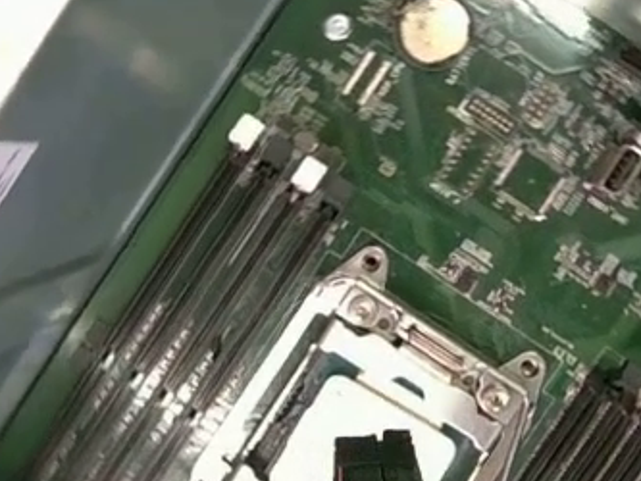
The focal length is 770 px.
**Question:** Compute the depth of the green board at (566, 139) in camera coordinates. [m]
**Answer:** Somewhere near 0.221 m.

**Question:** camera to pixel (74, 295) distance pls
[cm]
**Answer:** That's 21.7 cm.

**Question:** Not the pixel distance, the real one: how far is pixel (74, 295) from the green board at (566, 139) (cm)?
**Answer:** About 14.8 cm apart.

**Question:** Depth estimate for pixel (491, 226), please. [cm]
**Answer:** Around 22.4 cm.

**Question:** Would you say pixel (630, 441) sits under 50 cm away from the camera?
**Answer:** yes

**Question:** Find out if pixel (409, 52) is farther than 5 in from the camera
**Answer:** yes

